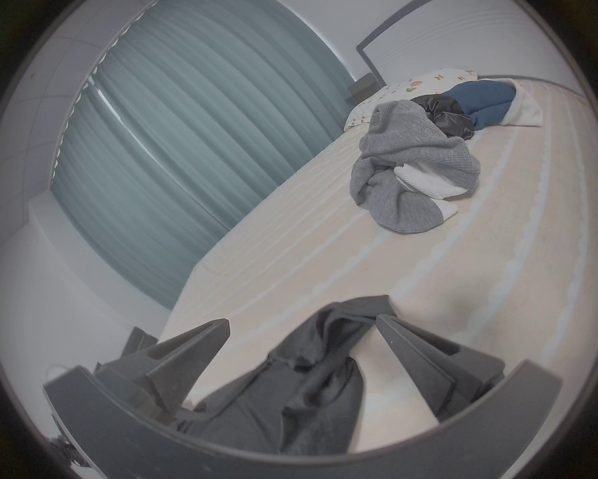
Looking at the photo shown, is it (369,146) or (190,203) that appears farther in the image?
(190,203)

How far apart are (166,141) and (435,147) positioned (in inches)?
63.85

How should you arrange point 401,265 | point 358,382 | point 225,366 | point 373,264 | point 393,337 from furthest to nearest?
point 225,366 → point 373,264 → point 401,265 → point 358,382 → point 393,337

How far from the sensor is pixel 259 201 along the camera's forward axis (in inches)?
52.79

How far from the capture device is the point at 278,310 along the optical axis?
0.242m

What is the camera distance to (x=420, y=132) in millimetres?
153

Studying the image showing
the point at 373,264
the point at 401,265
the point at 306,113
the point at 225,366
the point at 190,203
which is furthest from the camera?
the point at 190,203

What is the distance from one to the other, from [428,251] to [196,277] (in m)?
1.073

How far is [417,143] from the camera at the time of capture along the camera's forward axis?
0.157 meters

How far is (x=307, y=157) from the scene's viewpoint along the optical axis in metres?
1.231

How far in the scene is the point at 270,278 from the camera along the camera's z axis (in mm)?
322

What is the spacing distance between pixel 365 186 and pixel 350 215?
0.059 metres

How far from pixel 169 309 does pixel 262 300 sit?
245.9 centimetres

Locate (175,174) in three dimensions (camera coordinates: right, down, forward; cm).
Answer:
(-102.9, -54.0, 108.5)

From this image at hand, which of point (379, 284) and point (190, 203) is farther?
point (190, 203)

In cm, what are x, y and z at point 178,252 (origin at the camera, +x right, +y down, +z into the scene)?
(-123.3, 13.5, 141.8)

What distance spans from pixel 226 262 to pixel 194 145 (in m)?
1.066

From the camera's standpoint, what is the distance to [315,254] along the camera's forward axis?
278 millimetres

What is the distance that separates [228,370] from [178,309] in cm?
68.9

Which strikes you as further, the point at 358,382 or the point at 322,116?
the point at 322,116

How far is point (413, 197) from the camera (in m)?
0.190

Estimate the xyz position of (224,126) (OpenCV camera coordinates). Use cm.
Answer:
(-56.5, -85.7, 100.4)

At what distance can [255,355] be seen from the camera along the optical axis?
0.203m
